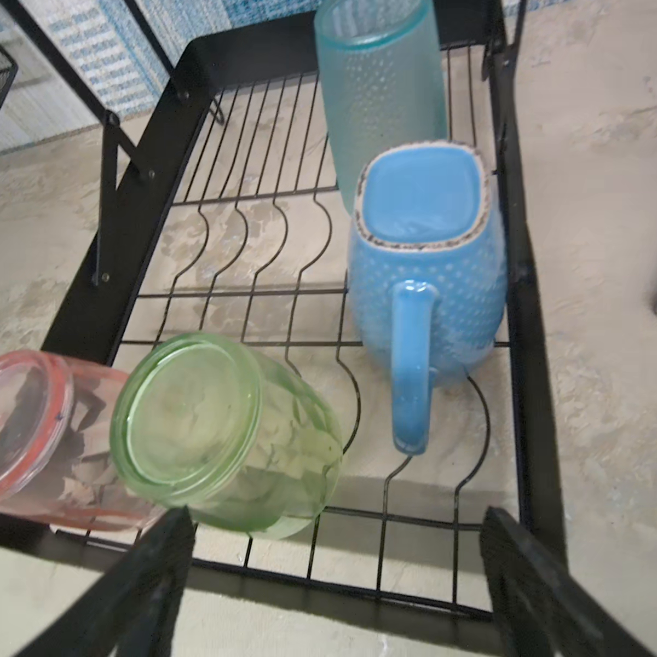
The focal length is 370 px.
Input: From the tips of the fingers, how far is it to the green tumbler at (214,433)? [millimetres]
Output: Approx. 66 mm
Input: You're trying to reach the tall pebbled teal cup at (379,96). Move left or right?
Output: Right
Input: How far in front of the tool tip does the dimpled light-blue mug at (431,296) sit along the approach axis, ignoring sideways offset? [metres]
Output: Approx. 0.067 m
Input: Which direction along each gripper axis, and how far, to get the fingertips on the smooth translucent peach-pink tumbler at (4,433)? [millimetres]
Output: 147 mm left, 24 mm down and 61 mm forward
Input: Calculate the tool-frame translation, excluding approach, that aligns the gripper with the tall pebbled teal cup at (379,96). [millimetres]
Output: 21 mm right and 101 mm up
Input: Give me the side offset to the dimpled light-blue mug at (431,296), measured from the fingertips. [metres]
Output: 0.035 m right
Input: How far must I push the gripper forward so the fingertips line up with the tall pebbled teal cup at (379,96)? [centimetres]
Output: Approx. 15.9 cm
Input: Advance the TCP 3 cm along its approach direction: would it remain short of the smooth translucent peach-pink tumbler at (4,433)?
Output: Yes
